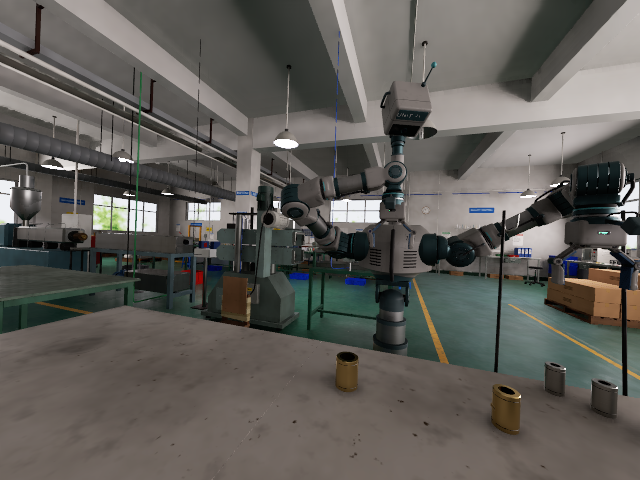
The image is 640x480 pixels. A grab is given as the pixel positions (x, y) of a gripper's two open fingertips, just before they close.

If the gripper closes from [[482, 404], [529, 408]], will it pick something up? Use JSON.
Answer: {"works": true}

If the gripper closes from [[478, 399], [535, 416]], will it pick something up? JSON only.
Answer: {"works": true}

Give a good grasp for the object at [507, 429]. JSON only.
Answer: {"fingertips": [[485, 398], [527, 414]]}

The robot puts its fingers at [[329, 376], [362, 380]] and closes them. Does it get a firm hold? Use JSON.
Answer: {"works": false, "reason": "slips"}

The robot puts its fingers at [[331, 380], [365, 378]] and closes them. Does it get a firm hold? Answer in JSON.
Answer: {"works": false, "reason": "slips"}

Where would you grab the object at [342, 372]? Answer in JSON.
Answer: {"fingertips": [[331, 368], [362, 371]]}

